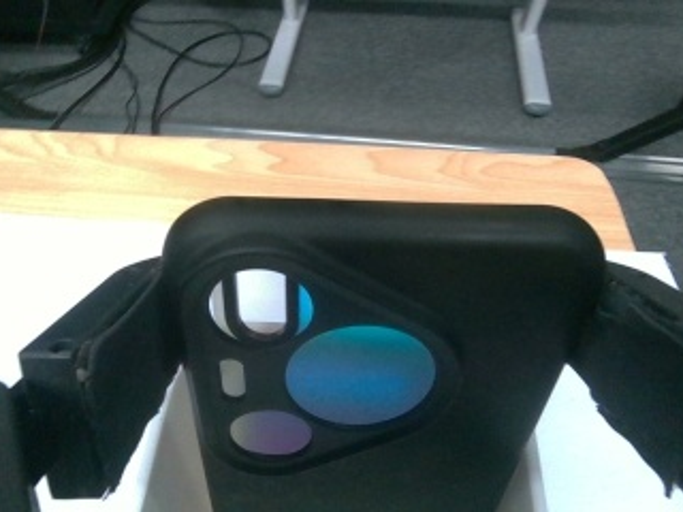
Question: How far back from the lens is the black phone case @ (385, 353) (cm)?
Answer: 8.6cm

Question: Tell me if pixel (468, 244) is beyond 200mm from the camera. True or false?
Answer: False

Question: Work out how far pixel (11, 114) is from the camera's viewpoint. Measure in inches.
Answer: 48.0in

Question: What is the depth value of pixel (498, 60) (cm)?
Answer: 143.4cm

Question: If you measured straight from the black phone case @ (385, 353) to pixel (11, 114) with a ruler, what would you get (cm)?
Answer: 150.8cm

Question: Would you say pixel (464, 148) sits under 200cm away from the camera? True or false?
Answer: True

